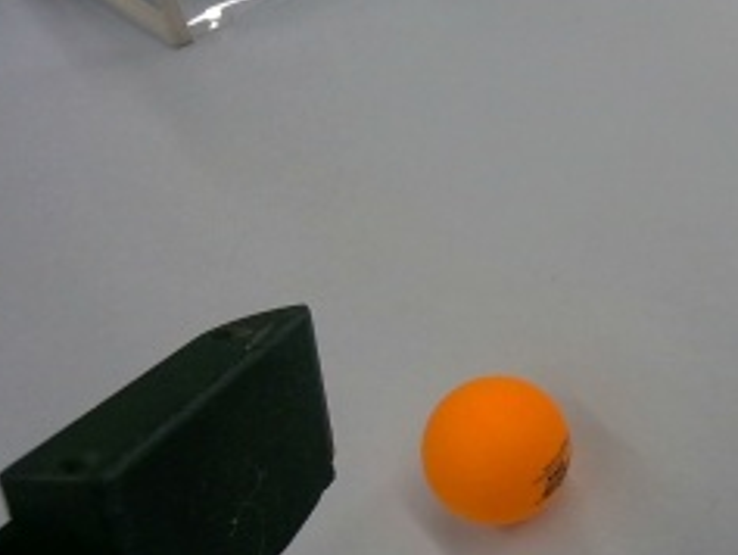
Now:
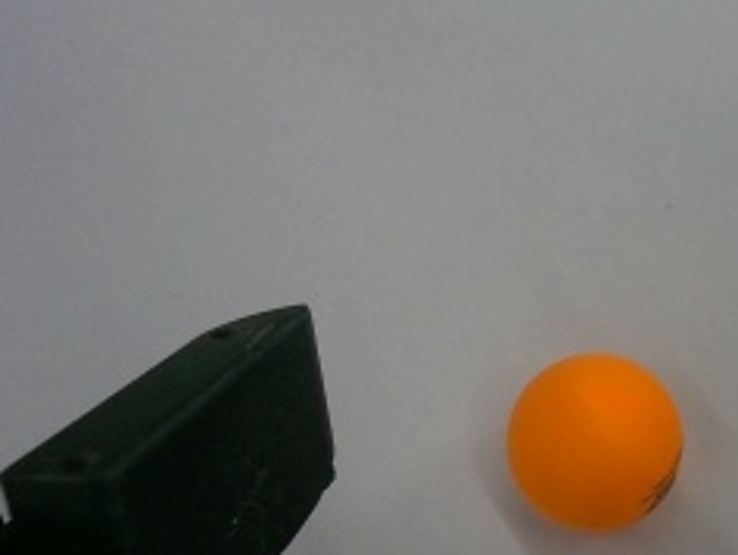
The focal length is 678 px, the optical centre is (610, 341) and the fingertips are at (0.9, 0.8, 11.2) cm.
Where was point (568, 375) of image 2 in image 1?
[466, 391]
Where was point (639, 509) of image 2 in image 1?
[535, 491]
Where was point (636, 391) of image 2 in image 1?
[526, 399]
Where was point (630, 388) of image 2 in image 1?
[520, 397]
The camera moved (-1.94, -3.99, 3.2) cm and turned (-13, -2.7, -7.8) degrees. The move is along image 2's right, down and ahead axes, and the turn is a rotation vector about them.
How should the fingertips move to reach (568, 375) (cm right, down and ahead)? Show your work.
Same point in image 1: (466, 391)
Lens distortion: small
Corrected for the turn = (466, 391) rotated by (13, 2.7, 7.8) degrees = (503, 219)
Parallax in y = 219 − 375 = -156 px
Pixels from centre = 219 − 341 = -122 px
Depth = (focal length × move down − pixels from centre × move ahead) ÷ parallax = (678 × (-3.99) − (-122) × 3.2) ÷ (-156) = (-2705.22 − (-390.4)) ÷ (-156) = -2314.82 ÷ (-156) = 14.8 cm
Right of the camera = (x − centre x) × depth ÷ focal length = (568 − 610) × 14.8 ÷ 678 = -0.9 cm
Down from the camera = (y − centre y) × depth ÷ focal length = (375 − 341) × 14.8 ÷ 678 = 0.7 cm
Offset = (right, down, depth) − fingertips = (-0.9, 0.7, 14.8) − (0.9, 0.8, 11.2) = (-1.8, -0.1, 3.6) cm
Between the fingers? no
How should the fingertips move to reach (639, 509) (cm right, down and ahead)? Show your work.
Same point in image 1: (535, 491)
Lens distortion: small
Corrected for the turn = (535, 491) rotated by (13, 2.7, 7.8) degrees = (560, 326)
Parallax in y = 326 − 509 = -183 px
Pixels from centre = 326 − 341 = -15 px
Depth = (focal length × move down − pixels from centre × move ahead) ÷ parallax = (678 × (-3.99) − (-15) × 3.2) ÷ (-183) = (-2705.22 − (-48)) ÷ (-183) = -2657.22 ÷ (-183) = 14.5 cm
Right of the camera = (x − centre x) × depth ÷ focal length = (639 − 610) × 14.5 ÷ 678 = 0.6 cm
Down from the camera = (y − centre y) × depth ÷ focal length = (509 − 341) × 14.5 ÷ 678 = 3.6 cm
Offset = (right, down, depth) − fingertips = (0.6, 3.6, 14.5) − (0.9, 0.8, 11.2) = (-0.3, 2.8, 3.3) cm
Between the fingers? no
